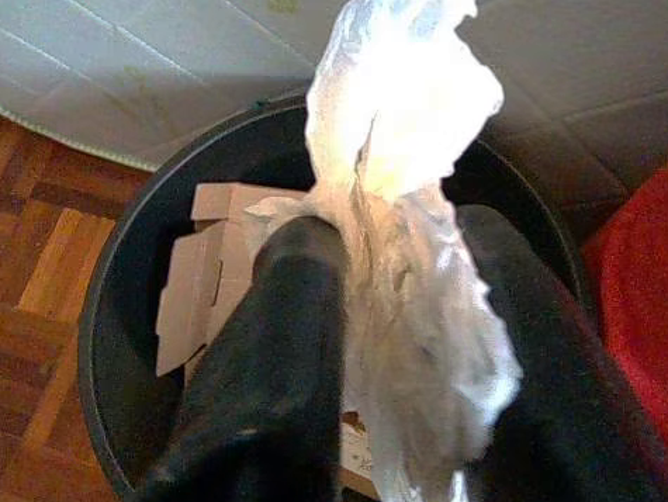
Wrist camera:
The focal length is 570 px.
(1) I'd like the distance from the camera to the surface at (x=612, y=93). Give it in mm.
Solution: Close to 306 mm.
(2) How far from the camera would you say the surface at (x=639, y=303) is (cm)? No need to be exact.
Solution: It's about 28 cm away.
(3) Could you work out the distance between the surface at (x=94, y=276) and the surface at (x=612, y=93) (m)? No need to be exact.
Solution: Best guess: 0.32 m.
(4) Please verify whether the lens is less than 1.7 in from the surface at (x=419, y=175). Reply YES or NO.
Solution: NO
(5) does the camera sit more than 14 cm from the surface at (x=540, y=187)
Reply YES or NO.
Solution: YES
